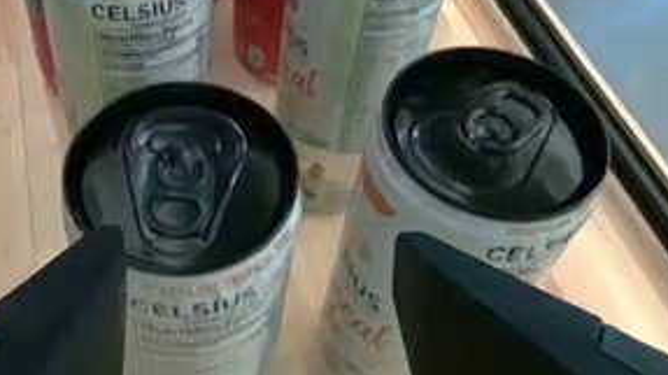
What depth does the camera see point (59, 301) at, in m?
0.076 m

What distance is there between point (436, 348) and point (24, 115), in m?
0.518 m

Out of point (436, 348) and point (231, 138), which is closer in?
point (436, 348)

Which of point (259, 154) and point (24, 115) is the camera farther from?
point (24, 115)

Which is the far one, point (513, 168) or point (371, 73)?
point (371, 73)

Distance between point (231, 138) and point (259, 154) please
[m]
0.008 m

